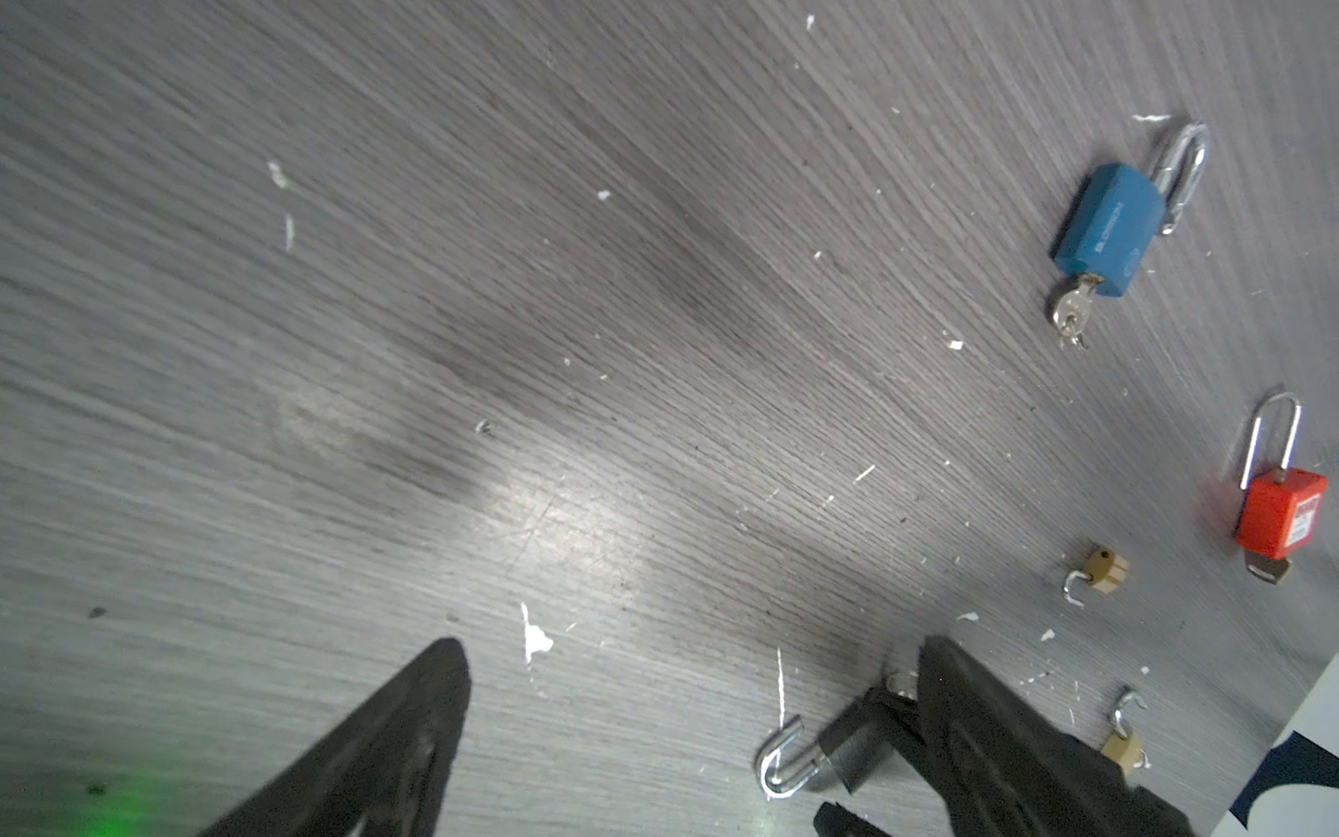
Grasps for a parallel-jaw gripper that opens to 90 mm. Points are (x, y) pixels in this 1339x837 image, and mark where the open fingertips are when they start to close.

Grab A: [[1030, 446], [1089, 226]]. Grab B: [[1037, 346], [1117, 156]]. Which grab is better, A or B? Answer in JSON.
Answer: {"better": "B", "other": "finger_hits_object"}

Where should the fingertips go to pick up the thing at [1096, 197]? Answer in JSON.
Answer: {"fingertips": [[1035, 204], [1143, 269]]}

